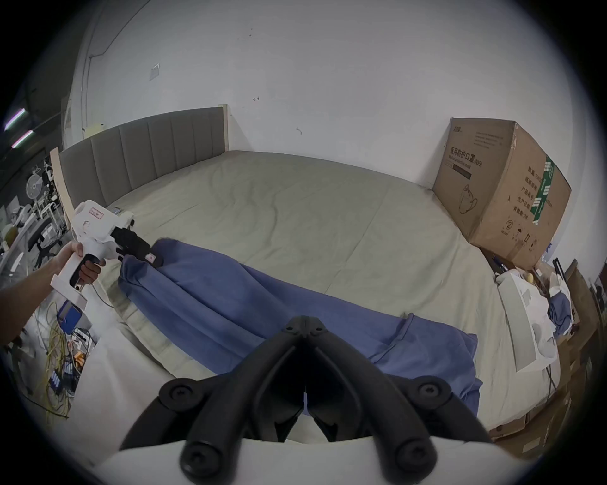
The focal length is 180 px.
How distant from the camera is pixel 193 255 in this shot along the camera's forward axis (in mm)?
309

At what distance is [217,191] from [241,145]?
2.845 feet

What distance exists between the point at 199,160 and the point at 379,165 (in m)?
1.177

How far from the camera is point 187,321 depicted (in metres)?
0.205

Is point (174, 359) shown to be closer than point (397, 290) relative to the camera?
Yes

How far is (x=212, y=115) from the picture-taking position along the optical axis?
935 mm

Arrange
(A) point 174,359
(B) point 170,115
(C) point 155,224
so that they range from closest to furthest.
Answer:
1. (A) point 174,359
2. (C) point 155,224
3. (B) point 170,115

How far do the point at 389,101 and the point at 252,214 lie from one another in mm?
1018

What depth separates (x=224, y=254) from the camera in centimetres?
34.2

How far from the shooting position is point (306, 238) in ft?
1.330

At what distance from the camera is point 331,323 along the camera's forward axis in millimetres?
237

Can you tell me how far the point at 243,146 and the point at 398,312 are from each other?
142.0cm

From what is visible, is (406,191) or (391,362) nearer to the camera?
(391,362)

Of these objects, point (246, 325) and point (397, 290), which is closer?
point (246, 325)

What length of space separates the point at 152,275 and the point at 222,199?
1.142ft

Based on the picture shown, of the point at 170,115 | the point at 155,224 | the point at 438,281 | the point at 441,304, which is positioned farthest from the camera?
the point at 170,115

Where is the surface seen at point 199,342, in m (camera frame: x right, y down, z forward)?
(-0.138, 0.132, 0.189)

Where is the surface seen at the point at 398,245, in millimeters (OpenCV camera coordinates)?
(242, 6, 419)

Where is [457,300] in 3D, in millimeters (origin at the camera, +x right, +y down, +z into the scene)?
(338, 127, 285)

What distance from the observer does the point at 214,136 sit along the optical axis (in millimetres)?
1033

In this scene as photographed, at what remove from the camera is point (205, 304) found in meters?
0.231

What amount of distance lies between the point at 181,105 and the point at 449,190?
2.172 meters

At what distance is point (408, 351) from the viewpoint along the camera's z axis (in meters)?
0.183
